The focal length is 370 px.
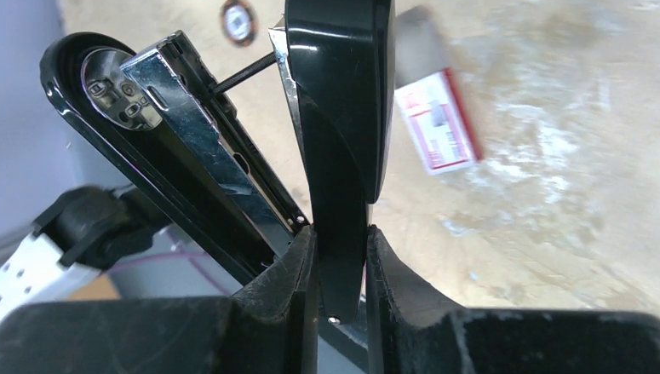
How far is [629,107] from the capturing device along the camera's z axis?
19.7 cm

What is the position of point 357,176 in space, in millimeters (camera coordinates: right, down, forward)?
(8, -3, 112)

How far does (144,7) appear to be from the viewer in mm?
391

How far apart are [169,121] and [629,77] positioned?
0.23 m

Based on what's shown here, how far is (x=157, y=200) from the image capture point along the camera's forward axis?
13.3 cm

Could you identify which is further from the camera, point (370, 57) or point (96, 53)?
point (96, 53)

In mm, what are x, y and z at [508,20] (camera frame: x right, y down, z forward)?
(105, -98, 213)

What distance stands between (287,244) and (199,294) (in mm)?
546

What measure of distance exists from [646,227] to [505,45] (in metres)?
0.14

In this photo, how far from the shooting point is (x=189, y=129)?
4.69 inches

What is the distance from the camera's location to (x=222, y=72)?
36.8 centimetres

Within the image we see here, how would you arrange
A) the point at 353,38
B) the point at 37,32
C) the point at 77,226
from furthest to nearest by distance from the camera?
1. the point at 37,32
2. the point at 77,226
3. the point at 353,38

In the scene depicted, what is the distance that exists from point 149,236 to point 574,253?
17.07 inches

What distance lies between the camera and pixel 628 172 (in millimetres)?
210

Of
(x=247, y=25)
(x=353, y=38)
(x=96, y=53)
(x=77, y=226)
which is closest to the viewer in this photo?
(x=353, y=38)

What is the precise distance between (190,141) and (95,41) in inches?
1.64

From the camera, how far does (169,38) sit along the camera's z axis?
11.1 centimetres

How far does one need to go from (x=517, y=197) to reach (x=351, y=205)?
0.18m

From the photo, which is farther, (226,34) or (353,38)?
(226,34)

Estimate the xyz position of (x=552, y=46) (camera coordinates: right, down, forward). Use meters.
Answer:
(0.128, -0.081, 0.206)

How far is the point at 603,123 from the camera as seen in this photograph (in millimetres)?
207

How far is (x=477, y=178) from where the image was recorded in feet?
0.87

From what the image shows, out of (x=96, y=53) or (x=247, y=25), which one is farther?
(x=247, y=25)
